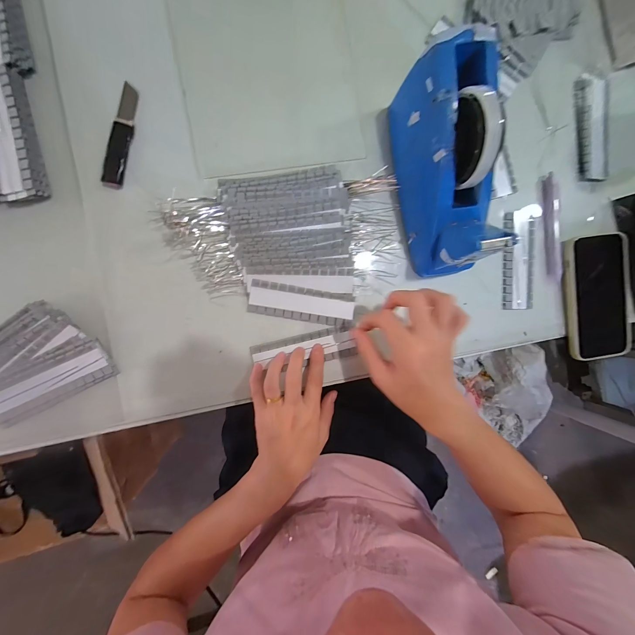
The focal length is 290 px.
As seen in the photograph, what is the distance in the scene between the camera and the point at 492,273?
37.3 centimetres

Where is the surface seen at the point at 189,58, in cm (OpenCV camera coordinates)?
(-14.7, -29.7, 32.9)

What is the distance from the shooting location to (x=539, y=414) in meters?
0.830

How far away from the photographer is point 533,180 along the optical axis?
1.217 feet

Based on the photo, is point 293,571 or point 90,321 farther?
point 90,321

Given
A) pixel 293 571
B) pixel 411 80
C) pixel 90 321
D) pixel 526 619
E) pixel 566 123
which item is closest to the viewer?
pixel 526 619

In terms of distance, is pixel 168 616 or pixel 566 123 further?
pixel 566 123

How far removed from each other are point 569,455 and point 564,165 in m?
1.555

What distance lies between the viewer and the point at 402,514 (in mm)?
365

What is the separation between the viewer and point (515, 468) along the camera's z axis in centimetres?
31.2

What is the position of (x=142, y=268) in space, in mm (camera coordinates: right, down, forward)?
(-202, -56, 331)

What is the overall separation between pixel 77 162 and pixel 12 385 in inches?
9.79

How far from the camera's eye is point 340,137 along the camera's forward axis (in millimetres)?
350

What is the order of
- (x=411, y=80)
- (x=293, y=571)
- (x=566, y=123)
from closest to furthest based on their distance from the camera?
(x=293, y=571) < (x=411, y=80) < (x=566, y=123)

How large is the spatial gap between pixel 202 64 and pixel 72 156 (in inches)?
7.04

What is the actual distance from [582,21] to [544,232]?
0.272 metres

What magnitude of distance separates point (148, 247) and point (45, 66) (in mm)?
221

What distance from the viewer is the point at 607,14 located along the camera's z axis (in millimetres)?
367

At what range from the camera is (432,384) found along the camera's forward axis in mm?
267

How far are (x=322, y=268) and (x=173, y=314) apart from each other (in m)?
0.184

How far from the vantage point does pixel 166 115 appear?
325 mm

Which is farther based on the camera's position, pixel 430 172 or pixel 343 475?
pixel 343 475

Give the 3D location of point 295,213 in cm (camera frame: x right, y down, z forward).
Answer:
(-2.6, -11.8, 32.6)
